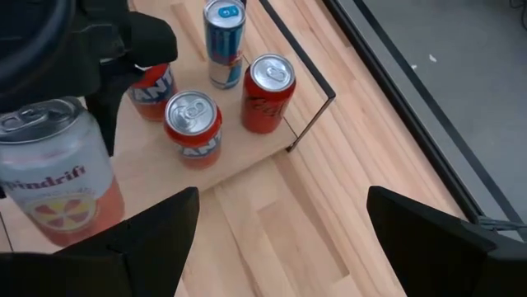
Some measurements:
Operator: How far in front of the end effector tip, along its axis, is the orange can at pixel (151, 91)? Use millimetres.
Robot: ~238 millimetres
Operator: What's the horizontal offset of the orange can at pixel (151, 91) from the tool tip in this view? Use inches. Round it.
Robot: 6 inches to the left
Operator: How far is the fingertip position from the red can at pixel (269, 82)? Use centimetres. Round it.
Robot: ~23 centimetres
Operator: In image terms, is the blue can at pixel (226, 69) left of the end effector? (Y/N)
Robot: Y
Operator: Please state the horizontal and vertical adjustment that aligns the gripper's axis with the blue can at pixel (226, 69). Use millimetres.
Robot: 64 millimetres to the left / 28 millimetres up
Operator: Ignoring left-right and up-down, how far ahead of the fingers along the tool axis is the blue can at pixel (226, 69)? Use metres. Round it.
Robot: ~0.31 metres
